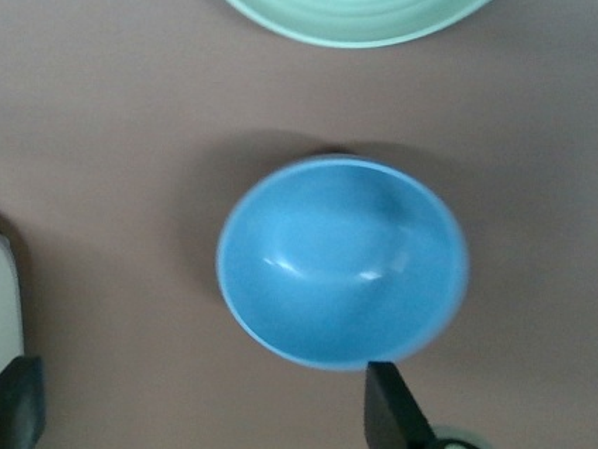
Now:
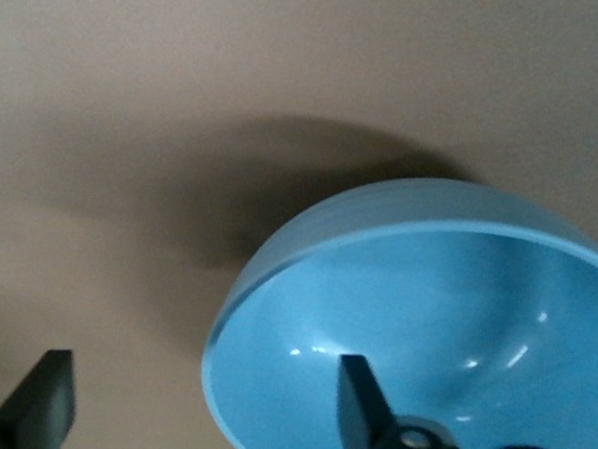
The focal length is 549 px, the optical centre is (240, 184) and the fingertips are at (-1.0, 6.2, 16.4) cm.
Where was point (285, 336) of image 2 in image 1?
[263, 249]
